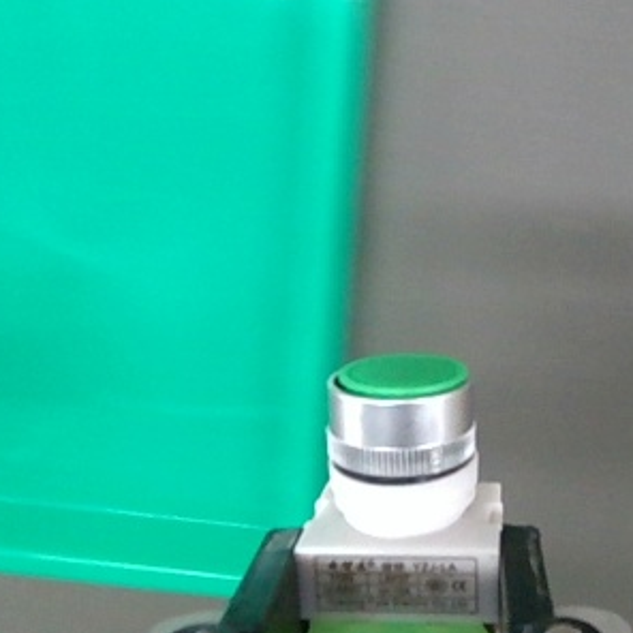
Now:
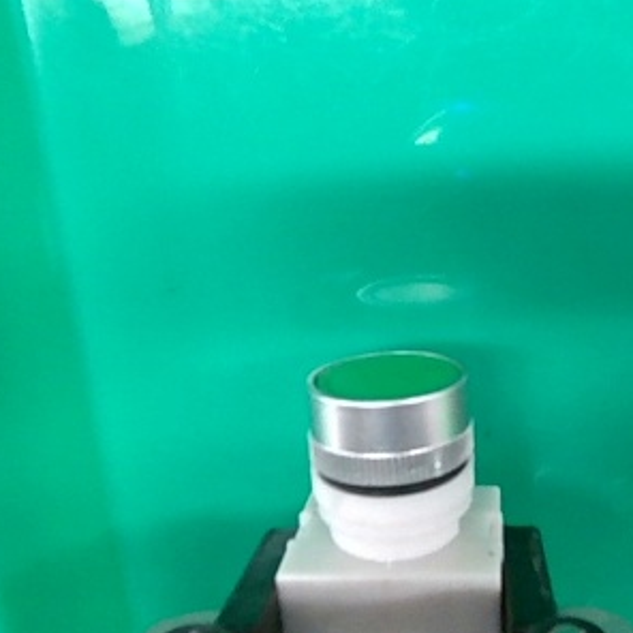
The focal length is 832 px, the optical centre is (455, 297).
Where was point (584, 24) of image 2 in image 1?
[58, 40]
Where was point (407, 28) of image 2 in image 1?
out of view
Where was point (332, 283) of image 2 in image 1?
out of view
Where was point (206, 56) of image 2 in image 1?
out of view
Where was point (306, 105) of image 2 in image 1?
out of view
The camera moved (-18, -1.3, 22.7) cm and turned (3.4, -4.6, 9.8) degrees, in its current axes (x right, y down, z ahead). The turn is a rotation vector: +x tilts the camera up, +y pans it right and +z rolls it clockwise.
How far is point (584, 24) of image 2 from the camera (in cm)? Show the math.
Same point in image 1: (58, 40)
Lens distortion: small
With the camera's turn undone = (58, 40) rotated by (-3.4, 4.6, -9.8) degrees = (110, 163)
Parallax in x = 110 − 584 = -474 px
Pixels from centre = 110 − 455 = -345 px
Depth = (focal length × move right − pixels from centre × move ahead) ÷ parallax = (832 × (-18) − (-345) × 22.7) ÷ (-474) = (-14976 − (-7831.5)) ÷ (-474) = -7144.5 ÷ (-474) = 15.1 cm
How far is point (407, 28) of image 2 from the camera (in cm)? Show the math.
Same point in image 1: out of view, so can't triangulate
Estimated depth ≈ 14.8 cm
